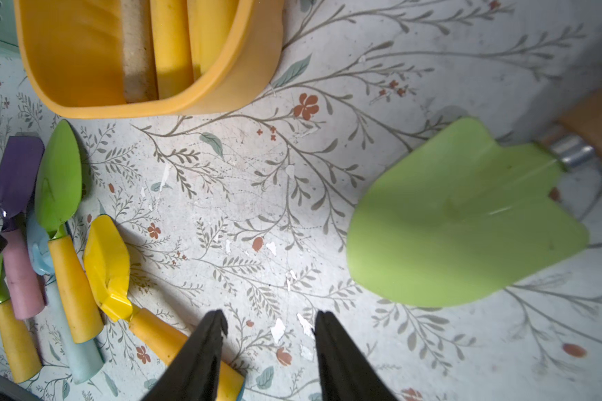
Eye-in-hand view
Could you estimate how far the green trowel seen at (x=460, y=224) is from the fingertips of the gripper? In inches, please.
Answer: 4.2 in.
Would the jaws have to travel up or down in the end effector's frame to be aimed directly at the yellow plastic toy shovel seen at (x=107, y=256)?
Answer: Down.
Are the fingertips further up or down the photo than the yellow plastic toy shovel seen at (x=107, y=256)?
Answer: Down.
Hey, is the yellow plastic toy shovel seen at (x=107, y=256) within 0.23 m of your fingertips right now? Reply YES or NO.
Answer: YES.
